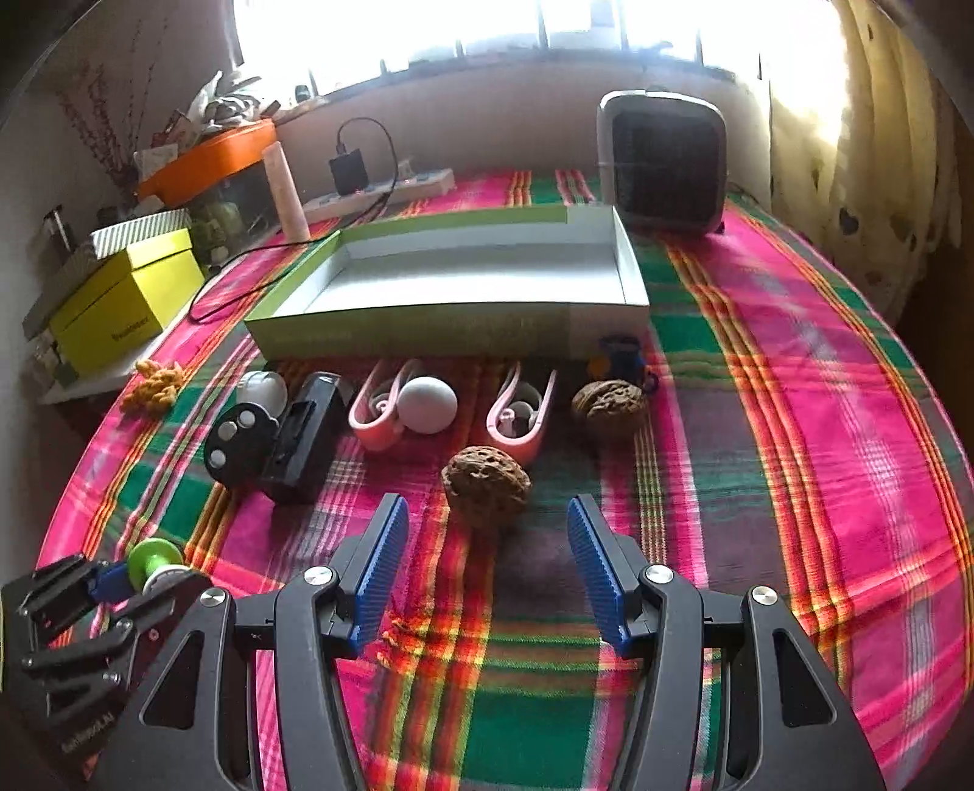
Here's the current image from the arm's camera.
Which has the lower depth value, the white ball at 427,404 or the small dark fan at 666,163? the white ball
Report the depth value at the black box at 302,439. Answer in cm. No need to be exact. approximately 15 cm
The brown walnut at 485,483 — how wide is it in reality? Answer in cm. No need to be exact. approximately 3 cm
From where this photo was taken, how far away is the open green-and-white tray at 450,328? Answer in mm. approximately 183 mm
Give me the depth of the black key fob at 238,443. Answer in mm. approximately 157 mm
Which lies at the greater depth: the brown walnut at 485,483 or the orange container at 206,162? the orange container
